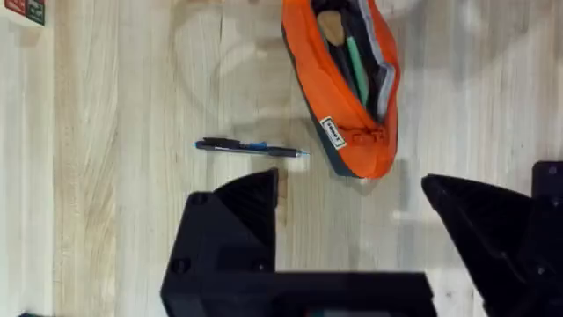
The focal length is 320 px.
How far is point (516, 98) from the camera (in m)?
0.376
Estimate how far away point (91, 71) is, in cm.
42.5
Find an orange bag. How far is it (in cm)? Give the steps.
Position in the image: (356, 126)
Opposite edges: (304, 97), (398, 67)
Apparent size = √((398 − 304)² + (97 − 67)²) = 99 px
Real size ≈ 10.8 cm
Depth = focal length × real size / apparent size = 320 × 10.8 / 99 = 34.9 cm
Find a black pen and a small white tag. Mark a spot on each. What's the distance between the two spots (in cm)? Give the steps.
Black pen: pixel (217, 144), depth ≈ 40.3 cm
Small white tag: pixel (331, 129), depth ≈ 35.4 cm
Difference in the image plane ≈ 13.6 cm
Depth difference = 40.3 − 35.4 = 4.9 cm
Distance = √(difference in the image plane² + depth difference²) = √(13.6² + 4.9²) = 14.5 cm
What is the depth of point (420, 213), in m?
0.390
